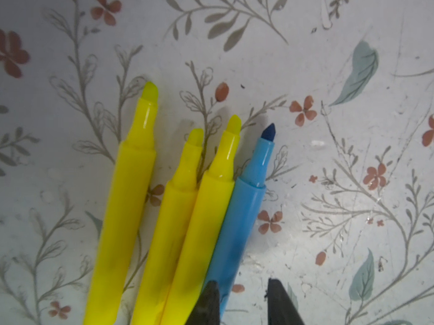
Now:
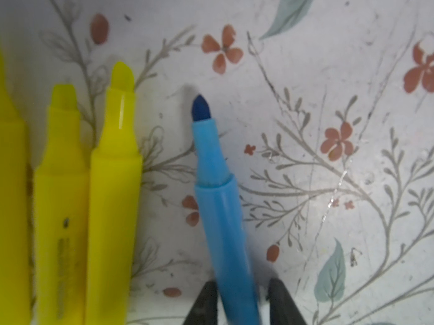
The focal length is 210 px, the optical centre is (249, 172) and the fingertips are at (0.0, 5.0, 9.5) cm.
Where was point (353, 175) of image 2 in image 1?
[385, 201]
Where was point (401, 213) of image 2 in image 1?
[417, 231]
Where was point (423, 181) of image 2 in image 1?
[433, 208]
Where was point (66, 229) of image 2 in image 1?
[176, 232]
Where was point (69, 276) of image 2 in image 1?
[167, 270]
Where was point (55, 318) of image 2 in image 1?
[152, 304]
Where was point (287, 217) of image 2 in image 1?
[334, 230]
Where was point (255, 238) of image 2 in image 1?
[309, 246]
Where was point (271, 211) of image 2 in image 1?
[323, 225]
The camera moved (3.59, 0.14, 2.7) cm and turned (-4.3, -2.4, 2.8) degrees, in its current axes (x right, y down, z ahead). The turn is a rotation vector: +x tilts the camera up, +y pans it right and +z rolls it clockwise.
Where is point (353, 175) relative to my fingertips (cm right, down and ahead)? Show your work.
Same point in image 1: (385, 201)
Lens distortion: small
Without the rotation = (385, 201) rotated by (4.3, 2.4, -2.8) degrees = (398, 179)
Parallax in x = 398 - 353 = 45 px
Pixels from centre = 398 - 249 = 149 px
Depth = (focal length * move right - pixels from centre * move ahead) / parallax = (210 * 3.59 - 149 * 2.7) / 45 = (753.9 - 402.3) / 45 = 351.6 / 45 = 7.8 cm
Right of the camera = (x - centre x) * depth / focal length = (353 - 249) * 7.8 / 210 = 3.9 cm
Down from the camera = (y - centre y) * depth / focal length = (175 - 172) * 7.8 / 210 = 0.1 cm
Offset = (right, down, depth) - fingertips = (3.9, 0.1, 7.8) - (0.0, 5.0, 9.5) = (3.9, -4.9, -1.7) cm
If I closed now, would that point be between the fingertips? no
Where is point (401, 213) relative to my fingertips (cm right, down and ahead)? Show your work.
Same point in image 1: (417, 231)
Lens distortion: small
Without the rotation = (417, 231) rotated by (4.3, 2.4, -2.8) degrees = (431, 208)
Parallax in x = 431 - 401 = 30 px
Pixels from centre = 431 - 249 = 182 px
Depth = (focal length * move right - pixels from centre * move ahead) / parallax = (210 * 3.59 - 182 * 2.7) / 30 = (753.9 - 491.4) / 30 = 262.5 / 30 = 8.8 cm
Right of the camera = (x - centre x) * depth / focal length = (401 - 249) * 8.8 / 210 = 6.4 cm
Down from the camera = (y - centre y) * depth / focal length = (213 - 172) * 8.8 / 210 = 1.7 cm
Offset = (right, down, depth) - fingertips = (6.4, 1.7, 8.8) - (0.0, 5.0, 9.5) = (6.4, -3.3, -0.7) cm
If I closed now, would that point be between the fingertips? no
